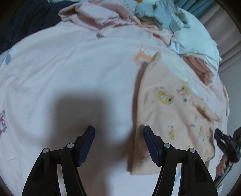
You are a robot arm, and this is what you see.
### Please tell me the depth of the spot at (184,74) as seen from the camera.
About 24.7 cm

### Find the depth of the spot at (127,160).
About 11.7 cm

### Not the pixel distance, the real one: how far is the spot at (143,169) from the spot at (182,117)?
About 12.8 cm

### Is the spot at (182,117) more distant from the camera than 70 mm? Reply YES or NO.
YES

